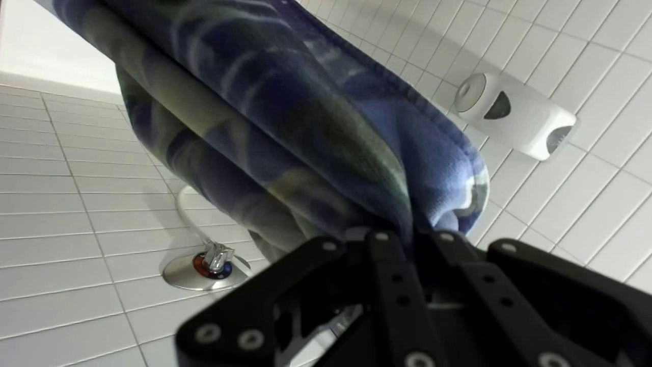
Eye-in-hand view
The true width of the soap dispenser is 14.2 centimeters.
distance from the valve located at [213, 265] to the soap dispenser located at [517, 116] is roughly 79.9 centimeters
At full length, the soap dispenser measures close to 28.1 centimeters.
